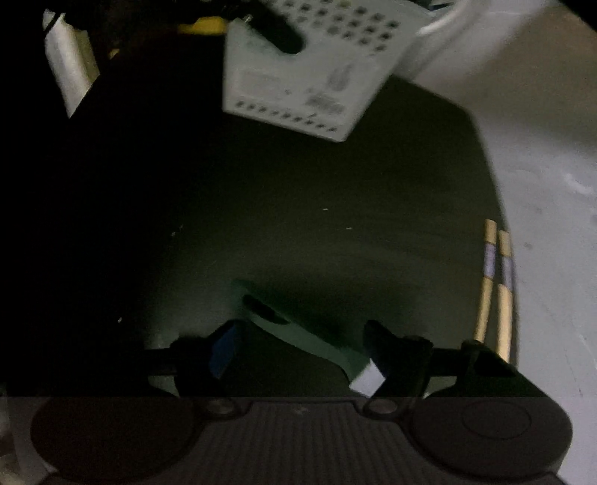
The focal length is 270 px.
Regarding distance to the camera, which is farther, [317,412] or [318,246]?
[318,246]

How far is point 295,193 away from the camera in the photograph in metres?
0.21

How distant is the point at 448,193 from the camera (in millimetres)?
254

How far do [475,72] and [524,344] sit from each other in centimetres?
38.9

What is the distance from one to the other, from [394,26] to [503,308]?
274mm

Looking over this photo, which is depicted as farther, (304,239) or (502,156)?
(502,156)

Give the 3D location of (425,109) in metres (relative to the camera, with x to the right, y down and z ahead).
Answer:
(0.157, -0.186, 0.289)

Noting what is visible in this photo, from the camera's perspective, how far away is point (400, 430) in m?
0.05

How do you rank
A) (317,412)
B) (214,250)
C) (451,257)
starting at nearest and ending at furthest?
(317,412), (214,250), (451,257)

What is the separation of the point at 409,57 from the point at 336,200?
1.610 ft

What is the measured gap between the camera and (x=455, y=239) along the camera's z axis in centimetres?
23.9

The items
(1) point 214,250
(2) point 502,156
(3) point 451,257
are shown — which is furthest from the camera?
(2) point 502,156

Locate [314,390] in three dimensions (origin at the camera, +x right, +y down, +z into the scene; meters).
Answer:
(0.009, 0.090, 0.172)

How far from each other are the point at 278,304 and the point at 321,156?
0.417ft

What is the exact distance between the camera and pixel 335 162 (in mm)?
225

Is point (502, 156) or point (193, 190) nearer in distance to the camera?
point (193, 190)

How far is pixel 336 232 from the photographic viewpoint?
20.7cm

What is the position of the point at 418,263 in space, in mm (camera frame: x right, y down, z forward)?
(99, 6, 220)

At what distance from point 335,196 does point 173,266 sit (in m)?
0.13

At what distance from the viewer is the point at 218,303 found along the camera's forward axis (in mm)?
172

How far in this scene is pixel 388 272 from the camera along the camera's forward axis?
0.690 ft

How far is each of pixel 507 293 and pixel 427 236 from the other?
0.410 feet

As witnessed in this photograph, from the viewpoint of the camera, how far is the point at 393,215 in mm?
226
